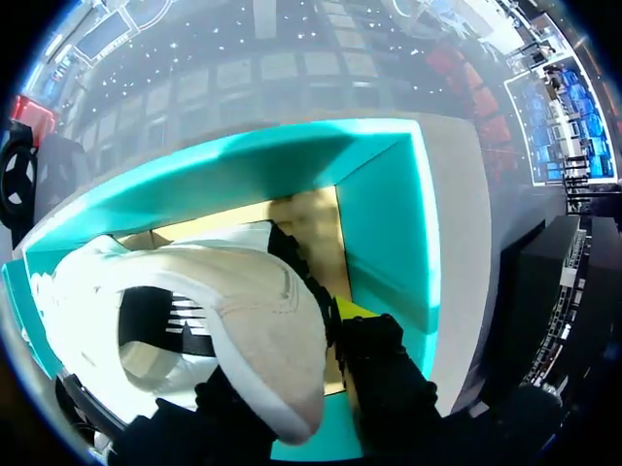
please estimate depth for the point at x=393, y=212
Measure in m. 0.106 meters.
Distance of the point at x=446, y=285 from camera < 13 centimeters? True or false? false
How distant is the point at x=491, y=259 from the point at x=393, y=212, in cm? The distance is about 33.1 centimeters.
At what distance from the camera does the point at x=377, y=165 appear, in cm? Maybe 11.1 centimeters.
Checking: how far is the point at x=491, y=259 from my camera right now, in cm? Estimated at 26.9 centimeters.
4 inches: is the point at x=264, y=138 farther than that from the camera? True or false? false
